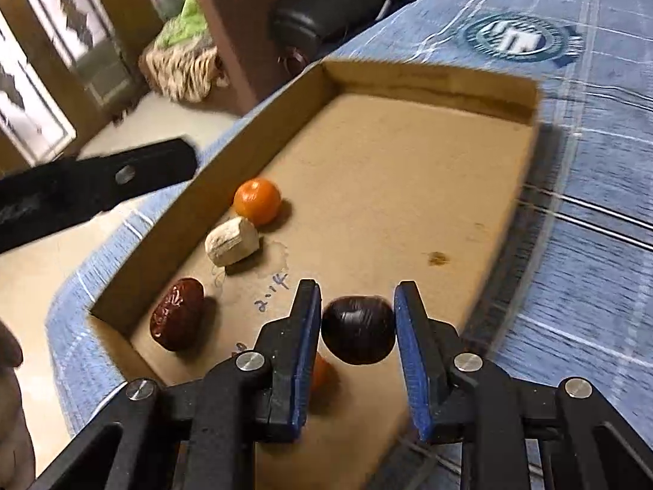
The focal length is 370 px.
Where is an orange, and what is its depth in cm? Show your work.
Pixel: (257, 202)
Opposite edges: (238, 189), (278, 212)
Apparent size = √((278 - 238)² + (212 - 189)²) = 46 px
True size ≈ 3.2 cm
Depth = focal length · true size / apparent size = 370 · 3.2 / 46 = 25.7 cm
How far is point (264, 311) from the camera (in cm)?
20.8
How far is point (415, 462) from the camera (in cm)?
13.5
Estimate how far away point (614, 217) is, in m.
0.189
